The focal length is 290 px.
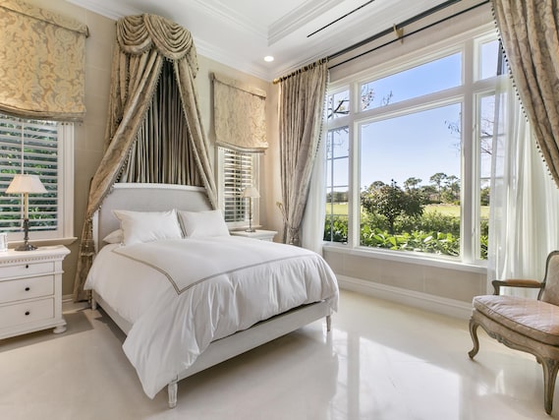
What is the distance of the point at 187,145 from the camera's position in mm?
3777

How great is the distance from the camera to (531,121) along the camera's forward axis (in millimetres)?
2442

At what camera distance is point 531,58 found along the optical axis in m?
2.43

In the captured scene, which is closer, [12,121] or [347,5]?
[12,121]

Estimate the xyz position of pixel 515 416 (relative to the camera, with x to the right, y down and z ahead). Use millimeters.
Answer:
(1292, 1135, 1643)

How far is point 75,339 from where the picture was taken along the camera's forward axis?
233cm

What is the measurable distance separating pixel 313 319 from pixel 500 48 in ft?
9.78

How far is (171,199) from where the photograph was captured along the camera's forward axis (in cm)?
357

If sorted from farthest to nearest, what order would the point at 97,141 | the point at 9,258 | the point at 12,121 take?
the point at 97,141
the point at 12,121
the point at 9,258

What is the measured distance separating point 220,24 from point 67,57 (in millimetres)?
1806

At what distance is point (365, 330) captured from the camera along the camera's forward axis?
2.71 m

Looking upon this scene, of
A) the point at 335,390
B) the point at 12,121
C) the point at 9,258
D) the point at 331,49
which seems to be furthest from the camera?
the point at 331,49

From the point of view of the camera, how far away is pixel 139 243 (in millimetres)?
2664

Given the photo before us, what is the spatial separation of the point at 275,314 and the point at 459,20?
3.38 metres

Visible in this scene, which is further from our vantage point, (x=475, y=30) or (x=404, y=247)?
(x=404, y=247)

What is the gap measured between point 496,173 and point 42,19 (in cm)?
453

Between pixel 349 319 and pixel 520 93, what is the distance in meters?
2.49

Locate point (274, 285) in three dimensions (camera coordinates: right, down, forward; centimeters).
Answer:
(-4, 55, 211)

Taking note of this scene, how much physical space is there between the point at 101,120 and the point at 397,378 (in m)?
3.71

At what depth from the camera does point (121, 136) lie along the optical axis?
3118mm

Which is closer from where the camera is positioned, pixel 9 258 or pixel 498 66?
pixel 9 258

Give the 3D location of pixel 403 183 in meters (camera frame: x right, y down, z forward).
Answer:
(1.52, -0.33, 3.62)

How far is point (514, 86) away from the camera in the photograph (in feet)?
8.56
